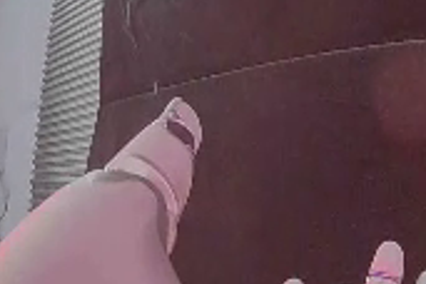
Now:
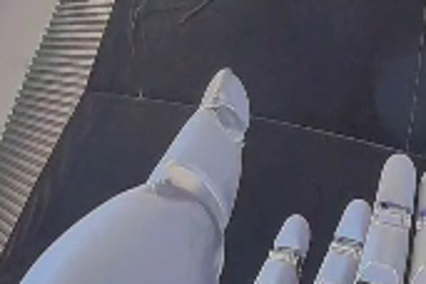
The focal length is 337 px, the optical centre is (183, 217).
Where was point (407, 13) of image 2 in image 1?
out of view
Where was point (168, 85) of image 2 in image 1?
[182, 65]
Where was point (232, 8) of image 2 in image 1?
out of view
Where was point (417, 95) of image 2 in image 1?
out of view
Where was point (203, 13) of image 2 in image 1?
out of view
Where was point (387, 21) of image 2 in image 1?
out of view
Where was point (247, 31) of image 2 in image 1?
out of view
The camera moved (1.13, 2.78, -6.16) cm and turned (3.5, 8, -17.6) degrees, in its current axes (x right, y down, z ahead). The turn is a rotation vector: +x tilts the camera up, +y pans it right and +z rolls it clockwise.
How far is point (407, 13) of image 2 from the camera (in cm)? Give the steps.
Same point in image 1: out of view, so can't triangulate
Estimated depth ≈ 69.4 cm
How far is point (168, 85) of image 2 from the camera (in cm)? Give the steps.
Same point in image 1: (182, 65)
Lens distortion: too large to triangulate
Estimated depth ≈ 96.2 cm
